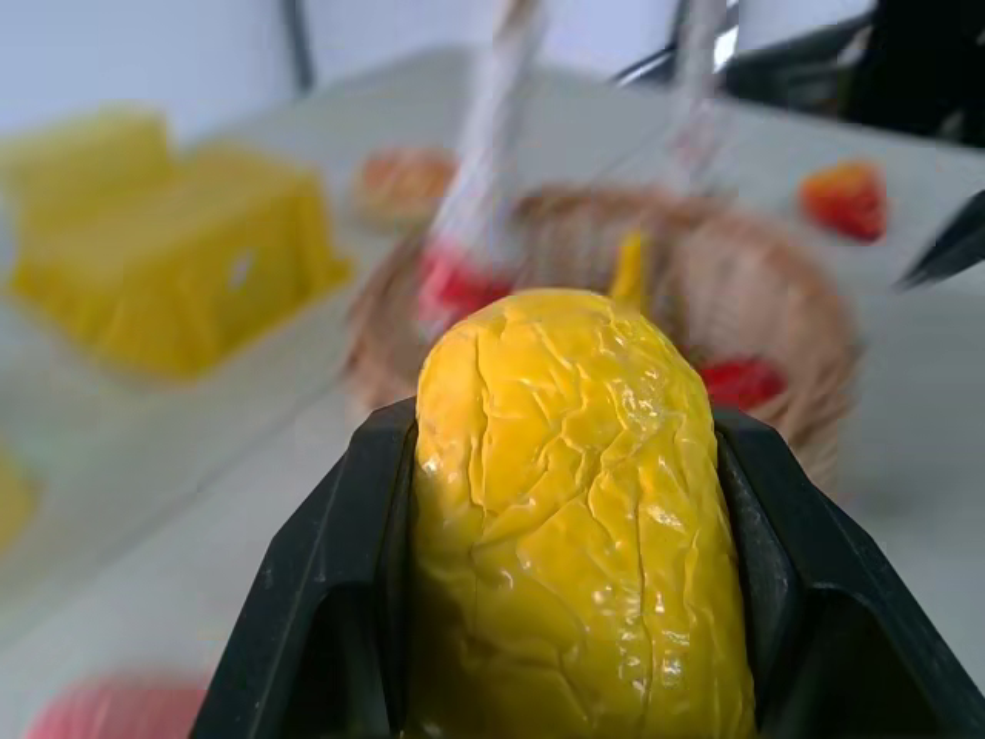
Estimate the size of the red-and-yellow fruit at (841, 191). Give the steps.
Physical size ≈ 5.6 cm
Edges: (841, 163), (841, 236)
Apparent size = 236 − 163 = 73 px
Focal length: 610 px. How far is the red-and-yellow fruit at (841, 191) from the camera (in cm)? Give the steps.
Depth = focal length × physical size ÷ apparent size = 610 × 5.6 ÷ 73 = 46.8 cm
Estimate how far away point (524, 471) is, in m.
0.07
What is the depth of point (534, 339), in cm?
7.9
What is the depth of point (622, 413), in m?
0.07
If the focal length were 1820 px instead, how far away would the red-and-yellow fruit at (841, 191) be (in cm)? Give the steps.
Depth = focal length × physical size ÷ apparent size = 1820 × 5.6 ÷ 73 = 139.6 cm
